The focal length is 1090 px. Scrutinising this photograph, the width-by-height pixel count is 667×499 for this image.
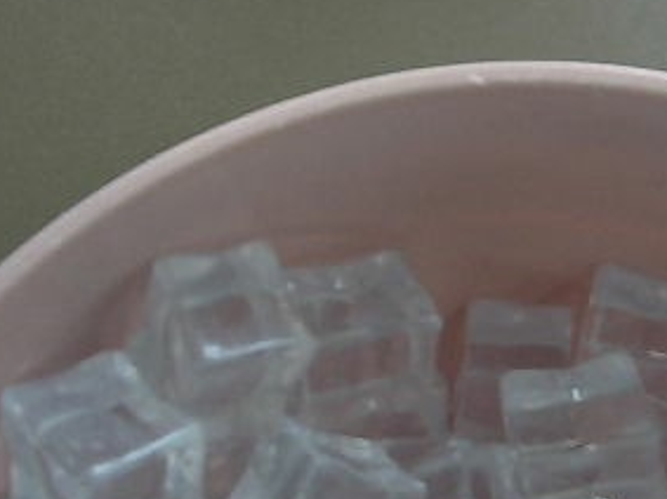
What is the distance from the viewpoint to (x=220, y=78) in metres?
0.261

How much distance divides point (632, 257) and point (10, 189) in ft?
0.468

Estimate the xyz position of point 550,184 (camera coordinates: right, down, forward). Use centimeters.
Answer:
(3.6, -1.1, 17.7)

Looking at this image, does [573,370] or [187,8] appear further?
[187,8]

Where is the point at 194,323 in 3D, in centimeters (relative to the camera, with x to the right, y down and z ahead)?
(-2.1, 1.1, 16.9)

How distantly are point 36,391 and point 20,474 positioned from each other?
1.2 cm

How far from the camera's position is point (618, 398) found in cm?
18.6

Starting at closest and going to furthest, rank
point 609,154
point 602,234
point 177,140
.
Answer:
point 609,154, point 602,234, point 177,140

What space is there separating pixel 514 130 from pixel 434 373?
50 millimetres

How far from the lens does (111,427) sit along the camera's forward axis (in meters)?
0.164

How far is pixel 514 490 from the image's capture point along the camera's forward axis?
0.188 meters

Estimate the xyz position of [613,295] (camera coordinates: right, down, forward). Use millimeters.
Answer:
(51, 8, 194)

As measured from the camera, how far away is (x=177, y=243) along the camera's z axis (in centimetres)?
16.7

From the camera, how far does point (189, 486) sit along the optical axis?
170 mm

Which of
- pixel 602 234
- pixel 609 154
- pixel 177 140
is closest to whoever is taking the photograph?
pixel 609 154

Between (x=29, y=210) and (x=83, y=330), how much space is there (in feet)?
0.313

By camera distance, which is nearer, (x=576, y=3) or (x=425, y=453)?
(x=425, y=453)

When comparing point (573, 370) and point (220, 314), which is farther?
point (573, 370)

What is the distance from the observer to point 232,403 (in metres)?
0.171

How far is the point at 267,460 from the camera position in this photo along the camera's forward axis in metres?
0.179

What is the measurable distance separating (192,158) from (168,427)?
0.134 feet

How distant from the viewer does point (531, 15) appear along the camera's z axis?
263 millimetres

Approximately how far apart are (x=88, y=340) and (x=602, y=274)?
9.0 centimetres
